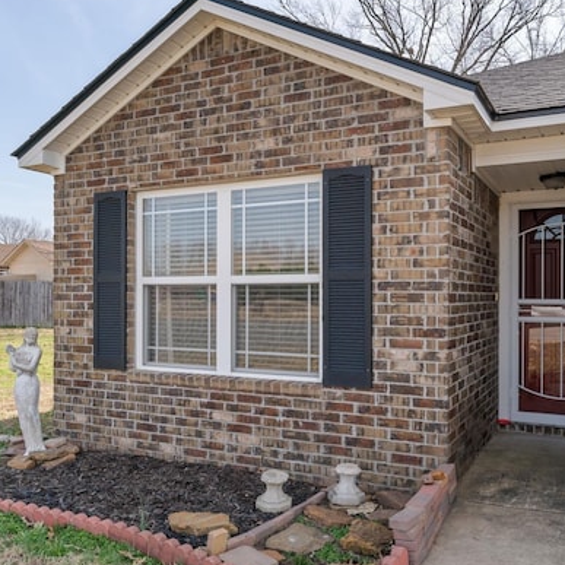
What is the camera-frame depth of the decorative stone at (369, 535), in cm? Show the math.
Edges: (348, 529), (391, 544)
Physical span across the view ~ 26.6 cm
Span in the image = sqrt((391 - 348)**2 + (544 - 529)**2) = 46 px
Focal length ~ 540 px
Distance = focal length * physical span / span in the image = 540 * 26.6 / 46 = 312.3 cm
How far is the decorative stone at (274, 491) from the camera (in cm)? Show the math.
Edges: (273, 468), (273, 513)
Physical span across the view ~ 31.1 cm
Span in the image = 513 - 468 = 45 px
Distance = focal length * physical span / span in the image = 540 * 31.1 / 45 = 373.2 cm
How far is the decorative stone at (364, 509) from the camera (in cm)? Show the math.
Edges: (348, 514), (378, 504)
Physical span across the view ~ 21.4 cm
Span in the image = sqrt((378 - 348)**2 + (514 - 504)**2) = 32 px
Distance = focal length * physical span / span in the image = 540 * 21.4 / 32 = 361.1 cm
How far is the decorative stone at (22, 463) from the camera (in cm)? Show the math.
Edges: (6, 463), (35, 463)
Physical span across the view ~ 24.9 cm
Span in the image = 35 - 6 = 29 px
Distance = focal length * physical span / span in the image = 540 * 24.9 / 29 = 463.7 cm
